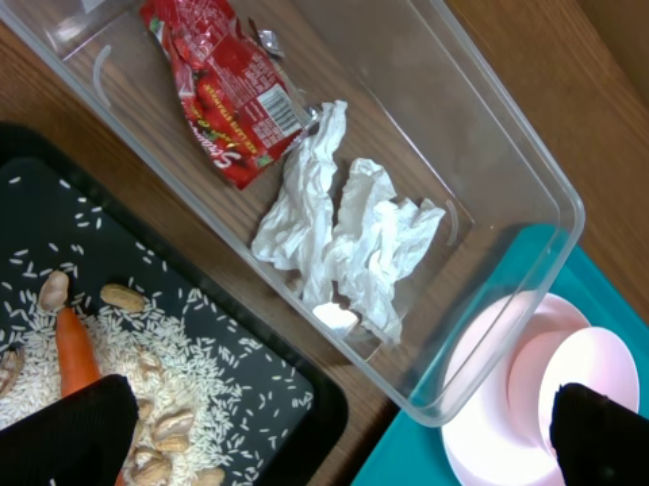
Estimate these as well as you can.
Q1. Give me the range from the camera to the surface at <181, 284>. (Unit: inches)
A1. It's about 11.5 inches away.

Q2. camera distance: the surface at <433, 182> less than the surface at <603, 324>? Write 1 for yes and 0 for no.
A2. 1

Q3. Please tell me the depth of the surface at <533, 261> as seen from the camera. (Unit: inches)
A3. The surface at <533, 261> sits about 15.3 inches away.

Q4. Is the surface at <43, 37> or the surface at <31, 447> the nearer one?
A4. Should be the surface at <31, 447>.

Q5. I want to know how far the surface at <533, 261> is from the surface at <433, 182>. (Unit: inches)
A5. Roughly 4.8 inches in a straight line.

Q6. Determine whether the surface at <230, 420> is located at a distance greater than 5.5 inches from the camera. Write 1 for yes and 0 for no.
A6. 1

